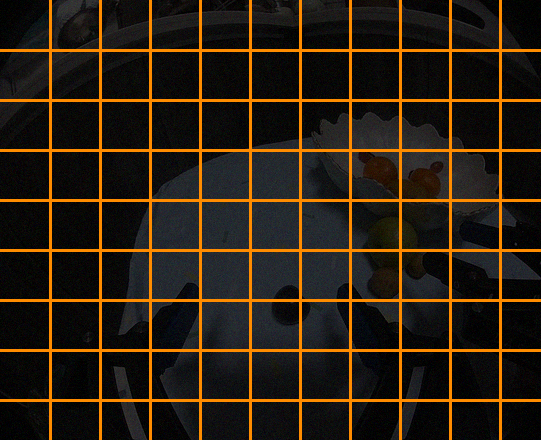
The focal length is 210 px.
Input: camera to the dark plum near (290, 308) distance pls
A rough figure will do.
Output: about 14 cm
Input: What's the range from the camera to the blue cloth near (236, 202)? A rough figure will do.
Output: about 27 cm
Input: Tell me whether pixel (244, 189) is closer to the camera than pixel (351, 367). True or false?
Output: false
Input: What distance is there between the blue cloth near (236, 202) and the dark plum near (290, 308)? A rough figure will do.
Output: about 17 cm
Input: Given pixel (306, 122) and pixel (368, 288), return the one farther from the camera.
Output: pixel (306, 122)
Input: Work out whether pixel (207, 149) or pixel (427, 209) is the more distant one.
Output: pixel (207, 149)
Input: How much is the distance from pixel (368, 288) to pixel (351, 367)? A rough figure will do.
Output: about 7 cm
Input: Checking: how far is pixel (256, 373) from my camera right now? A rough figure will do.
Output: about 12 cm
